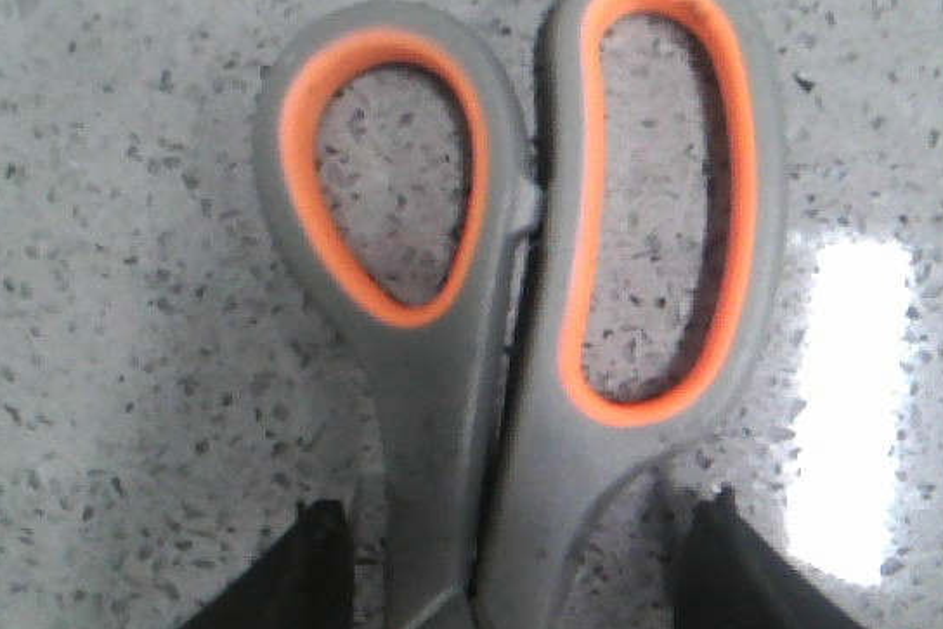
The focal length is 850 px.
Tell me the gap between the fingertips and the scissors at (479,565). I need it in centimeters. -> Around 0.8 cm
